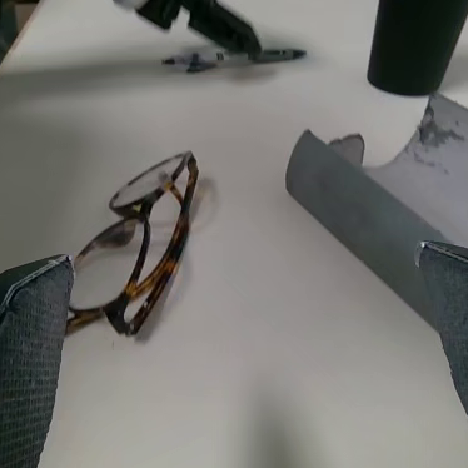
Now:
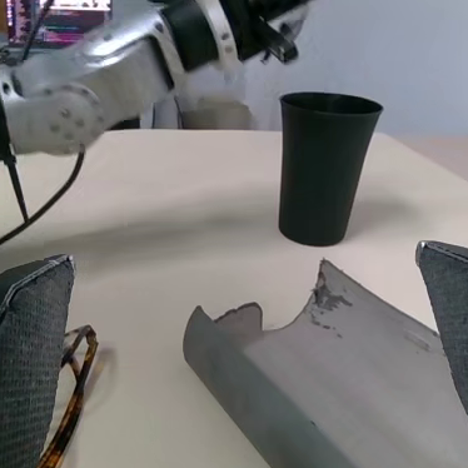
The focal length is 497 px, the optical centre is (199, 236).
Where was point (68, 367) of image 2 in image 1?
[169, 195]
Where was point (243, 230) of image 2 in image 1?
[330, 80]
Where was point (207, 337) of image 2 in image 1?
[317, 159]
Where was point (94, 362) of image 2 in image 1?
[196, 188]
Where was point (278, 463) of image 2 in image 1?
[394, 276]
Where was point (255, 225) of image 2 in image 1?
[342, 76]
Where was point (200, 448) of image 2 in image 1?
[313, 263]
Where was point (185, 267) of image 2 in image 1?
[274, 110]
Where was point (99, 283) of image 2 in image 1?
[189, 122]
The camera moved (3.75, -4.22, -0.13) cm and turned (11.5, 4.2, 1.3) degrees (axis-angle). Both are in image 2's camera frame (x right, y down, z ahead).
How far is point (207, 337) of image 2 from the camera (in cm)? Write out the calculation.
In image 1: (317, 159)
Lens distortion: small
With the camera's turn undone = (317, 159) rotated by (-11.5, -4.2, -1.3) degrees = (277, 258)
Parallax in y = 258 - 337 = -79 px
Pixels from centre = 258 - 236 = 22 px
Depth = (focal length * move down - pixels from centre * move ahead) / parallax = (497 * (-4.22) - 22 * (-0.13)) / (-79) = (-2097.34 - (-2.86)) / (-79) = -2094.48 / (-79) = 26.5 cm
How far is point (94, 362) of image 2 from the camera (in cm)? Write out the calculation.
In image 1: (196, 188)
Lens distortion: small
With the camera's turn undone = (196, 188) rotated by (-11.5, -4.2, -1.3) degrees = (159, 289)
Parallax in y = 289 - 362 = -73 px
Pixels from centre = 289 - 236 = 53 px
Depth = (focal length * move down - pixels from centre * move ahead) / parallax = (497 * (-4.22) - 53 * (-0.13)) / (-73) = (-2097.34 - (-6.89)) / (-73) = -2090.45 / (-73) = 28.6 cm
